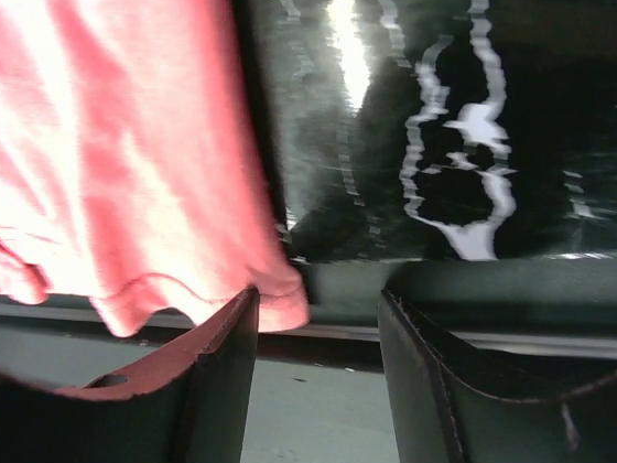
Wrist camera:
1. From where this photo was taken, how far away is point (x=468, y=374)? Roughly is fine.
About 77 millimeters from the camera.
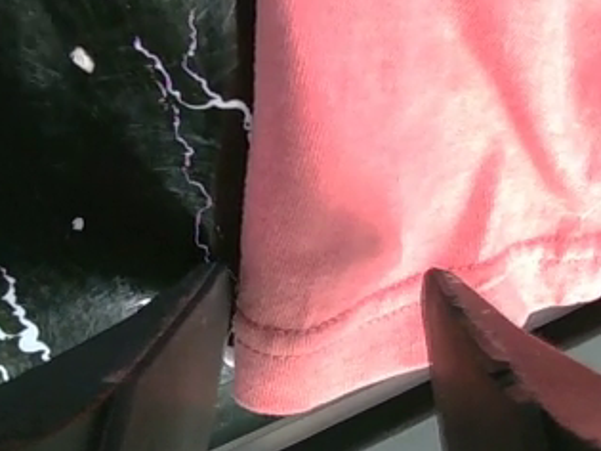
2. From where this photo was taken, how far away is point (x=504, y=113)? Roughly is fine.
About 160 millimeters from the camera.
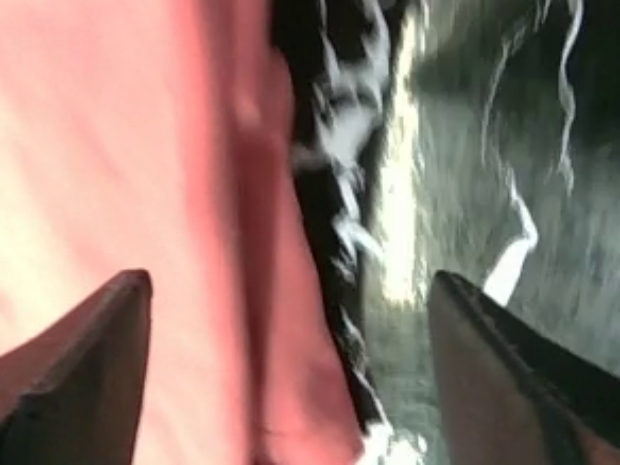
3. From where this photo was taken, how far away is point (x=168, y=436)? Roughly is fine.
About 215 millimeters from the camera.
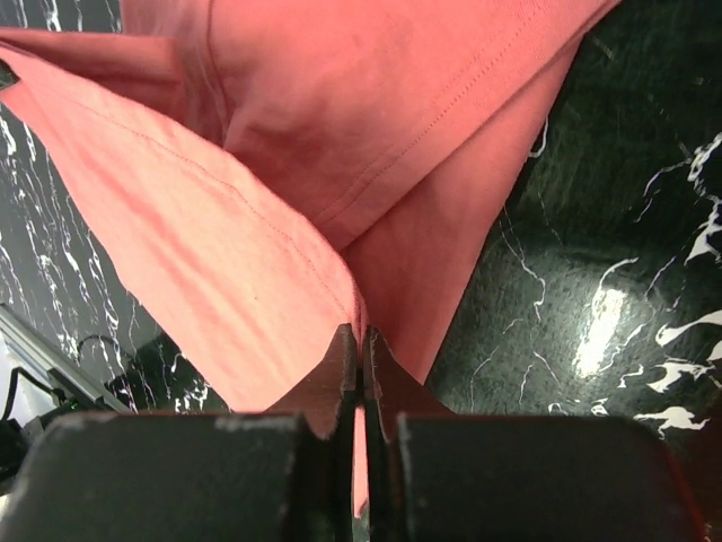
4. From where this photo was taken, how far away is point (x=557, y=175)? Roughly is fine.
About 161 millimeters from the camera.
